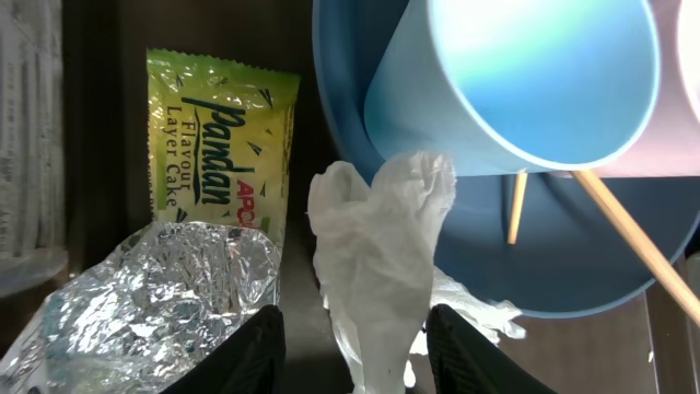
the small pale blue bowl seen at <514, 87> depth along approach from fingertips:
8 cm.
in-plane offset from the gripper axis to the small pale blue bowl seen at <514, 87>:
Right by 7 cm, up by 5 cm.
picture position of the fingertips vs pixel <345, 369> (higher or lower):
Higher.
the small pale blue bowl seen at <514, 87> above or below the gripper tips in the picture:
Above.
